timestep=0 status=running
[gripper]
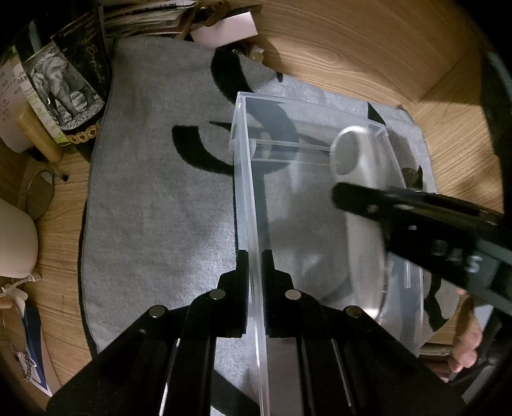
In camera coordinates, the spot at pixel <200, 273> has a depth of 148 millimeters.
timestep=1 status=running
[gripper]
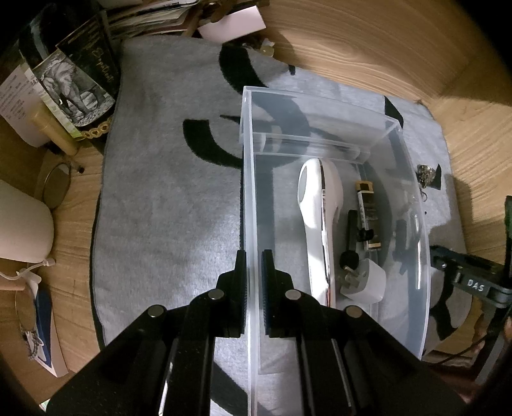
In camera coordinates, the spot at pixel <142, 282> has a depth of 143 millimeters.
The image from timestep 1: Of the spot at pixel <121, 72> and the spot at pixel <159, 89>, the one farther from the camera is the spot at pixel <159, 89>.
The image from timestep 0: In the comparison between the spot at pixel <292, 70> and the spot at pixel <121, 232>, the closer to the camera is the spot at pixel <121, 232>.
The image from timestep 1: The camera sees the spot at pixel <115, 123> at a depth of 131 millimeters.
